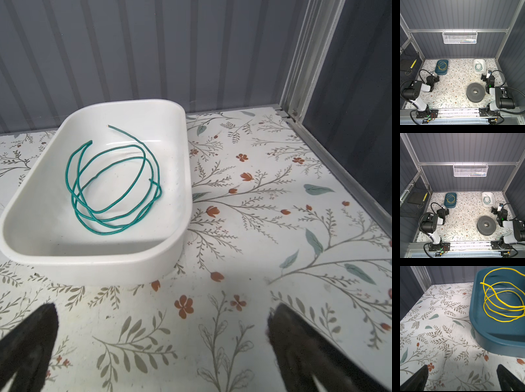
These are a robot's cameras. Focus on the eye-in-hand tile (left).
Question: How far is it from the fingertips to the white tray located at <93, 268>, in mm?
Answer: ~81 mm

